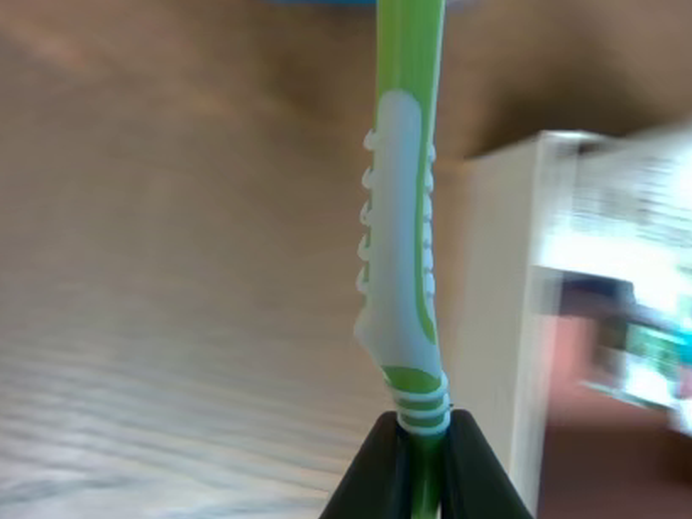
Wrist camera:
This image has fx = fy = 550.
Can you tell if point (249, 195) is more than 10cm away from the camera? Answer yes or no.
yes
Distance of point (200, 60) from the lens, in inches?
11.6in
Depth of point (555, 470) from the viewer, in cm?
33.9cm
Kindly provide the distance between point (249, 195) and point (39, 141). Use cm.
9.9cm
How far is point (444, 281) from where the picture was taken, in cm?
32.0cm
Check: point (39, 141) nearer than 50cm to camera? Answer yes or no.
yes
